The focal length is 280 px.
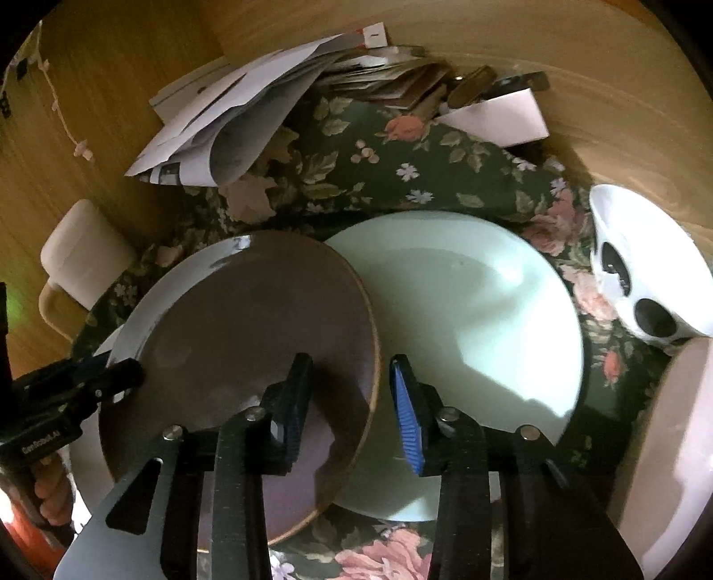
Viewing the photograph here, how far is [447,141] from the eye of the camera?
0.124 metres

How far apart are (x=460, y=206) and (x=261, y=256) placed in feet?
0.434

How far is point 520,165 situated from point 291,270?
0.509ft

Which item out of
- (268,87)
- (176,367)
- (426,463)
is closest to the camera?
(426,463)

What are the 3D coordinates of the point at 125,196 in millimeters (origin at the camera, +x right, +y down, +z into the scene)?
(-239, -107, 209)

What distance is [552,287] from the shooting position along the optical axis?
12.6cm

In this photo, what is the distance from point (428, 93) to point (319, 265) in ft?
0.457

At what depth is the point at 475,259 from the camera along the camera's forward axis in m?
0.164

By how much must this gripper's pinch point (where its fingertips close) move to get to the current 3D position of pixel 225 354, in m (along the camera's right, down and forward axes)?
(-0.073, -0.002, 0.017)

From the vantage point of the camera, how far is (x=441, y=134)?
12.3 centimetres

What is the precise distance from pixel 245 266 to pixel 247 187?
0.193 feet

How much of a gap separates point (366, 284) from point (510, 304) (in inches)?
3.67

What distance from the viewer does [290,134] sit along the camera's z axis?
143mm

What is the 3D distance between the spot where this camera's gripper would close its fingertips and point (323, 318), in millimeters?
30

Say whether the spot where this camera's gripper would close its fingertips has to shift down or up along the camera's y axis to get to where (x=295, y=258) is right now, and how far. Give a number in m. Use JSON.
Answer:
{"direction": "up", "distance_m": 0.059}

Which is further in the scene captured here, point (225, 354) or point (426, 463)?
point (225, 354)

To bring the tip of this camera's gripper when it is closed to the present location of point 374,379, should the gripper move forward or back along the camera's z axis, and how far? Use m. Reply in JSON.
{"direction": "back", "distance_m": 0.026}

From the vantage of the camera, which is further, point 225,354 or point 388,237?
point 388,237

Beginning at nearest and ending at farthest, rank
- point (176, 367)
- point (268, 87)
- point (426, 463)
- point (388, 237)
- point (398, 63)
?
1. point (426, 463)
2. point (268, 87)
3. point (398, 63)
4. point (176, 367)
5. point (388, 237)

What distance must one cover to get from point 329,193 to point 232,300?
93 millimetres

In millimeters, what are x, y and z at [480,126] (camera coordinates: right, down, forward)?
(82, -105, 133)

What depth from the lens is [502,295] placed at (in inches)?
5.85

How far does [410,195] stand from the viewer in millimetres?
155

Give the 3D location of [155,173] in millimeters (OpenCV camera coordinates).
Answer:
(-140, -88, 149)

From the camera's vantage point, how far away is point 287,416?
76mm

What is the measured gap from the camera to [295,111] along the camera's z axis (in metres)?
0.135

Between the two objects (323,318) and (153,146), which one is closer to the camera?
(323,318)
